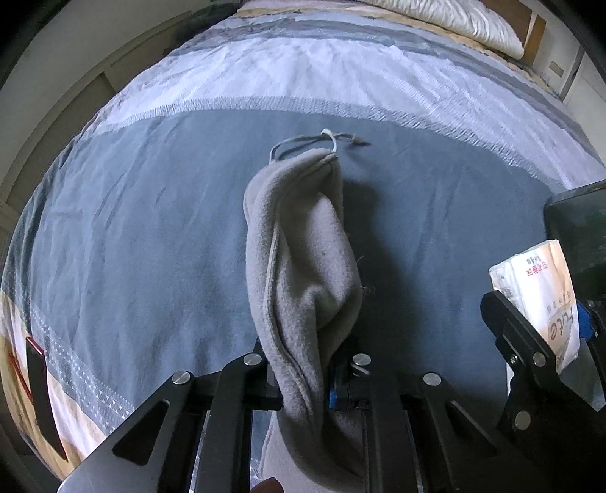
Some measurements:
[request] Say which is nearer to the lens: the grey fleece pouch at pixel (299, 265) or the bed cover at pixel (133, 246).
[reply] The grey fleece pouch.
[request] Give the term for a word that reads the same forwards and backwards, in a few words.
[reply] It's called a palindrome.
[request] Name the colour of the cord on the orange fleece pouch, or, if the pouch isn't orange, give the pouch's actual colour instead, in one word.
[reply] Grey
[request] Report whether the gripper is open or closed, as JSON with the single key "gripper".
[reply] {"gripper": "closed"}
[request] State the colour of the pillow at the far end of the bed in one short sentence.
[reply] The pillow is white.
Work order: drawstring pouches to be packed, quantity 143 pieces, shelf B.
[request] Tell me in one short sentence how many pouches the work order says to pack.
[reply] The work order says to pack 143 pieces.
